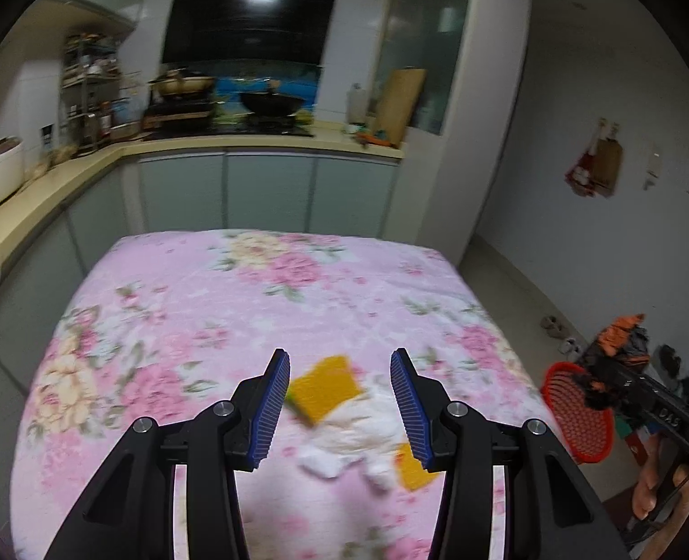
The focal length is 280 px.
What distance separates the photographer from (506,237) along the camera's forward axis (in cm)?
210.5

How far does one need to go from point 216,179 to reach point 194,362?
0.905 meters

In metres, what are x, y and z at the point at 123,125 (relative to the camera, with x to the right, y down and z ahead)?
(-0.968, -0.699, 0.795)

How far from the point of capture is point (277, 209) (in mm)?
1120

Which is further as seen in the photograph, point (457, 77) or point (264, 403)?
point (457, 77)

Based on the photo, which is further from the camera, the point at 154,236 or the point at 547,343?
the point at 547,343

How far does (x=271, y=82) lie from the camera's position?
1.003 meters

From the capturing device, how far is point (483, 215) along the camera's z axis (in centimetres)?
232.0

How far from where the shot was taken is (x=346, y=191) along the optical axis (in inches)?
46.27

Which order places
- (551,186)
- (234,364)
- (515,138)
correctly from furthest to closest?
1. (515,138)
2. (551,186)
3. (234,364)

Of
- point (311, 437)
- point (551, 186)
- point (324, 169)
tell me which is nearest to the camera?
point (311, 437)

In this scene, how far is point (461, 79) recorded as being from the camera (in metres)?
0.732

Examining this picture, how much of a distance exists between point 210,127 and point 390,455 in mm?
1269

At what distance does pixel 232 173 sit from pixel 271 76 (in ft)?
2.384

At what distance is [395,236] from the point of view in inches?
49.53

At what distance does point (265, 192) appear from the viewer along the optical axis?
105.5cm

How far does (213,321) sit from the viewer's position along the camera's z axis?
0.306m

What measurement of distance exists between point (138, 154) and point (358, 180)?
0.924 meters

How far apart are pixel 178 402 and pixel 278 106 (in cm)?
120.1

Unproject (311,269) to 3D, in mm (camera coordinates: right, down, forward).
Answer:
(-50, -16, 422)

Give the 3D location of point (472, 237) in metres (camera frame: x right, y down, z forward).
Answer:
(1.226, -0.409, 2.444)

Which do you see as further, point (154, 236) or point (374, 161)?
point (374, 161)

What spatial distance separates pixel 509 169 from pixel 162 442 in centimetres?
258.8
